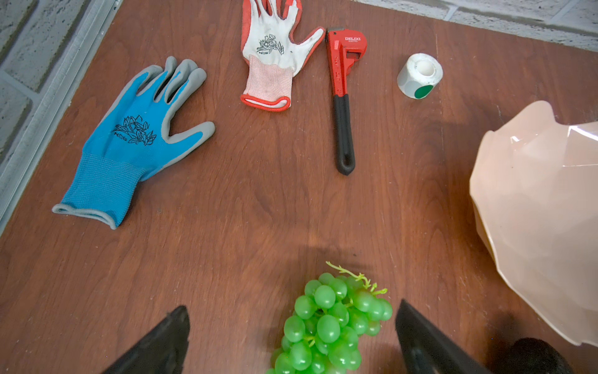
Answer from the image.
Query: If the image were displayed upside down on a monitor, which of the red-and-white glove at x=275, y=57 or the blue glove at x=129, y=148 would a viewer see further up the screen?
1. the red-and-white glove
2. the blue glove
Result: 2.
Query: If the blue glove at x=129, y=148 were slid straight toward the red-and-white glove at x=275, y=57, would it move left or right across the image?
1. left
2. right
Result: 2.
